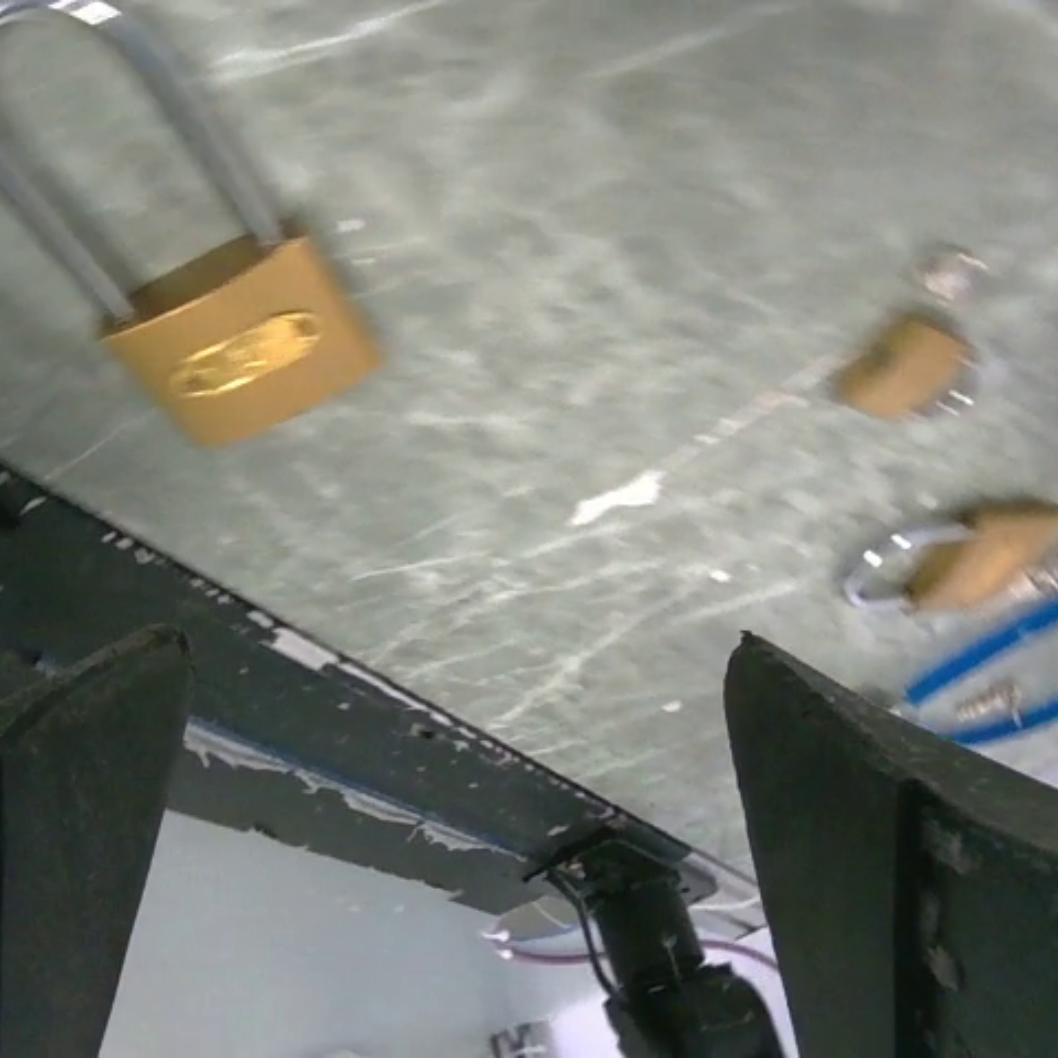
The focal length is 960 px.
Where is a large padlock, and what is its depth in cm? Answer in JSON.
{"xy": [239, 336], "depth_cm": 23.5}
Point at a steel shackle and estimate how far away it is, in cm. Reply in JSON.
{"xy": [181, 100], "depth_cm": 20.5}
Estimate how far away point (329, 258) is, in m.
0.244
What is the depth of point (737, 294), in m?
0.290
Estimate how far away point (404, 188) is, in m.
0.235
